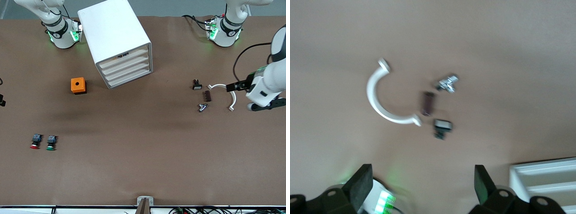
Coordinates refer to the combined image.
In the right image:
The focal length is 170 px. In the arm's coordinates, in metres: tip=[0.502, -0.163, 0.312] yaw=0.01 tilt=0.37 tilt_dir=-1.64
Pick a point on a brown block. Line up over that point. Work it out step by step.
Brown block: at (427, 102)
Spot straight below the gripper: (433, 78)
Offset right in the image ~ -0.017 m
Offset up in the image ~ -0.063 m
Image right, in the arm's axes = (cos(yaw), sin(yaw)) = (cos(0.01), sin(0.01)) = (1.000, 0.010)
Image up, in the arm's axes = (-sin(yaw), cos(yaw)) = (-0.010, 1.000)
Move = offset right * image right + offset up * image up = -0.017 * (1.000, 0.010) + (-0.063) * (-0.010, 1.000) = (-0.016, -0.063) m
Goal = tip + move = (0.502, -0.163) + (-0.016, -0.063) = (0.486, -0.226) m
Length of the move = sqrt((-0.016)**2 + (-0.063)**2) = 0.065 m
Lined up to begin with (within 0.02 m)? 0.065 >= 0.02, so no
